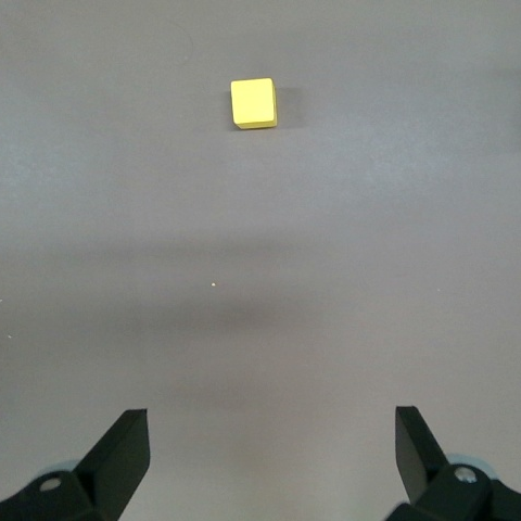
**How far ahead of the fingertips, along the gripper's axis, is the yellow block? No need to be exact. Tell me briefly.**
364 mm or so.

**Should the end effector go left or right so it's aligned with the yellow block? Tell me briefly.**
I'd say left.

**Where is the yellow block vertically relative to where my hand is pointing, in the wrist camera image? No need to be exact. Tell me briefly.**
219 mm up relative to the gripper axis.

